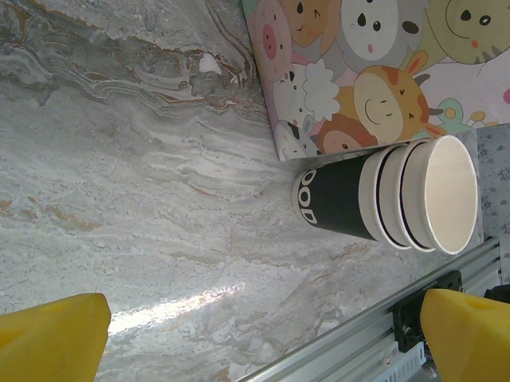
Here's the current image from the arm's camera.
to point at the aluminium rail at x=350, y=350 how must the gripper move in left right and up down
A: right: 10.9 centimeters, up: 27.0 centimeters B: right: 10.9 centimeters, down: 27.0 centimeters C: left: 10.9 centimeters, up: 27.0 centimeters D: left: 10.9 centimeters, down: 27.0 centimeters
B: right: 10.9 centimeters, down: 27.0 centimeters
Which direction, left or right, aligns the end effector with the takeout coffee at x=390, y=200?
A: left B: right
B: right
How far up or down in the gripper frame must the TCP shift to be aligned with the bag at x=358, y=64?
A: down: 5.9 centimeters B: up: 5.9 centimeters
B: up: 5.9 centimeters
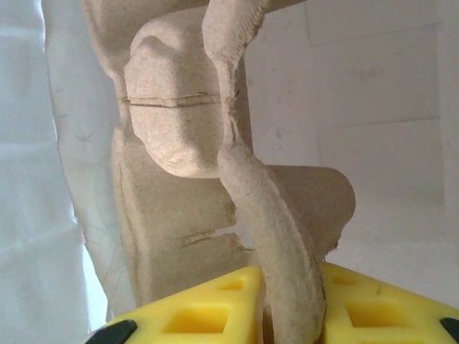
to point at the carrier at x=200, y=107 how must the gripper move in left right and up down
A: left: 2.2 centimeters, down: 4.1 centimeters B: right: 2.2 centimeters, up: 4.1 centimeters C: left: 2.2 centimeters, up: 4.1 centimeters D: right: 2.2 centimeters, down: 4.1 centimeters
C: left: 2.2 centimeters, up: 4.1 centimeters
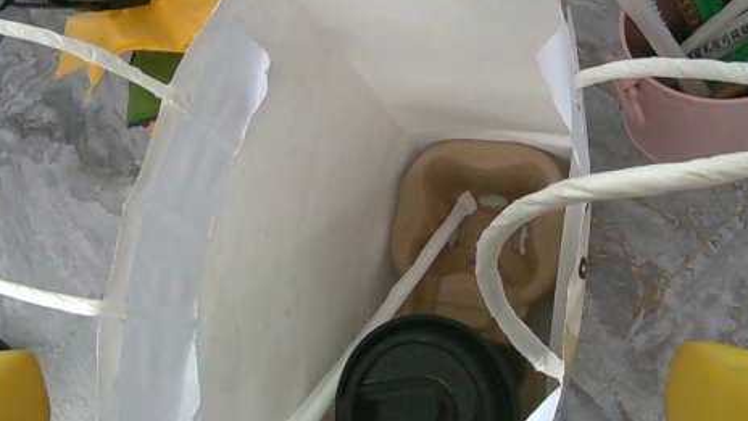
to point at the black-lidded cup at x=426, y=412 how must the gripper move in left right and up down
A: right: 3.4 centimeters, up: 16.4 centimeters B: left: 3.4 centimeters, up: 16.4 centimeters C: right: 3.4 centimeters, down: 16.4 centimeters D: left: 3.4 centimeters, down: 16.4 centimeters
C: right: 3.4 centimeters, down: 16.4 centimeters
